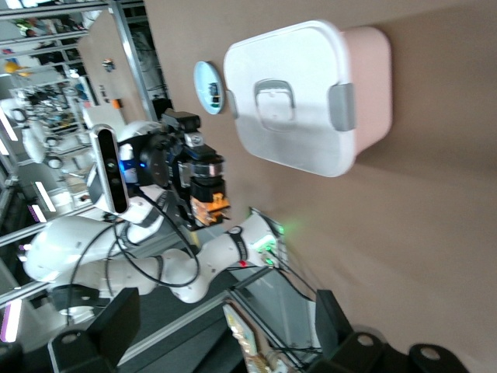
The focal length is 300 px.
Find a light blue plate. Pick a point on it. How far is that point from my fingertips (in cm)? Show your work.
Where the fingertips would meet: pixel (230, 297), depth ≈ 16.4 cm
Light blue plate: pixel (210, 88), depth ≈ 104.6 cm
Forward = object depth − fingertip depth = 104.6 − 16.4 = 88.2 cm
Right of the fingertips ≈ -13.0 cm
Down from the fingertips ≈ -40.4 cm
Straight-line distance = √(forward² + right² + down²) = √(88.2² + (-13.0)² + (-40.4)²) = 97.9 cm
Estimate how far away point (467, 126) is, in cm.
43.5
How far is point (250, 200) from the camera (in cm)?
116.8
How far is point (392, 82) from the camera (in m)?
0.51
